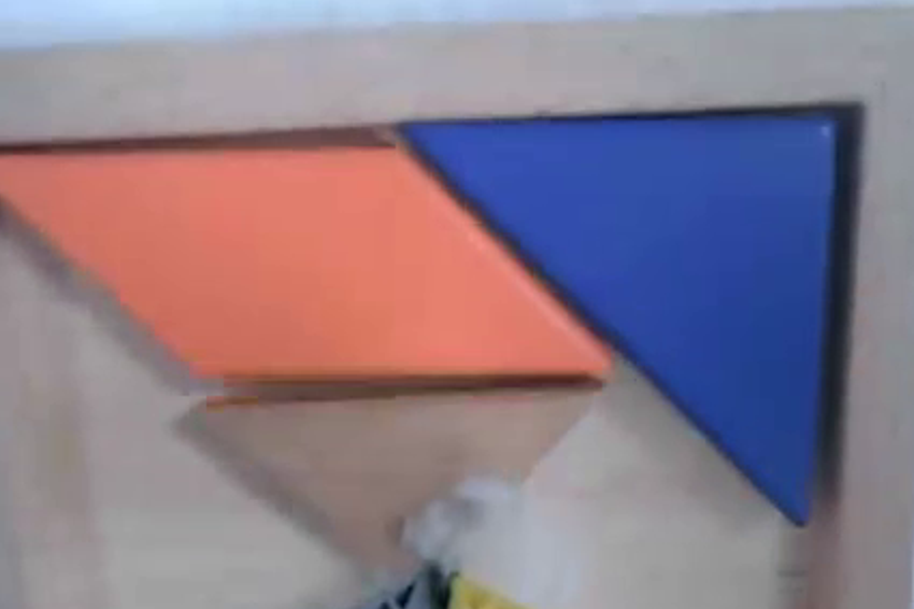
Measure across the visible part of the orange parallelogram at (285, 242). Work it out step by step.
Actual size ≈ 2.8 cm
Endpoints: (284, 135), (287, 384)
Apparent size = sqrt((287 - 284)^2 + (384 - 135)^2) = 249 px
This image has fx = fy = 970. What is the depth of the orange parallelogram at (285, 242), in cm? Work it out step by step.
Distance from the camera = focal length * actual size / apparent size = 970 * 2.8 / 249 = 10.9 cm
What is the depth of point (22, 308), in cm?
11.7
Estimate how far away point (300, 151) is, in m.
0.10
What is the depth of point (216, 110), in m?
0.11
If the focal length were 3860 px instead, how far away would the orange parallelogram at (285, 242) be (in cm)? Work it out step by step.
Distance from the camera = focal length * actual size / apparent size = 3860 * 2.8 / 249 = 43.4 cm
